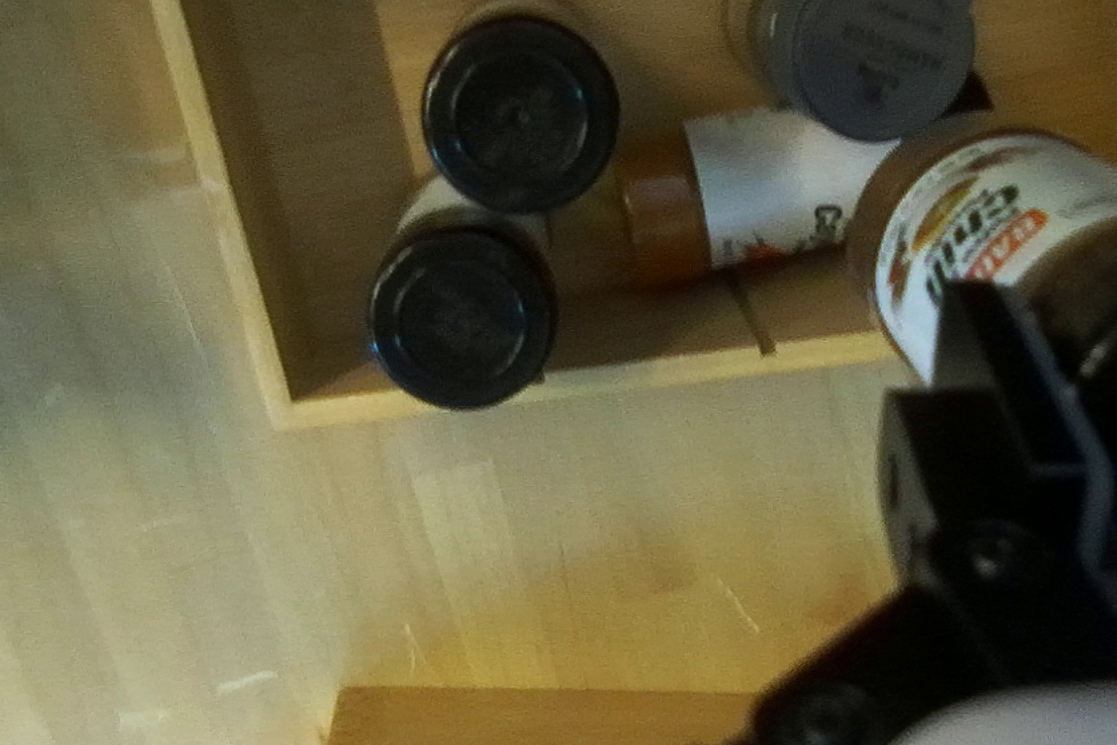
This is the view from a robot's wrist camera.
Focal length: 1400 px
The black-lidded spice jar at <463, 294> is approximately 0.04 metres in width.
The black-capped jar at <517, 88> has a width of 0.04 metres.
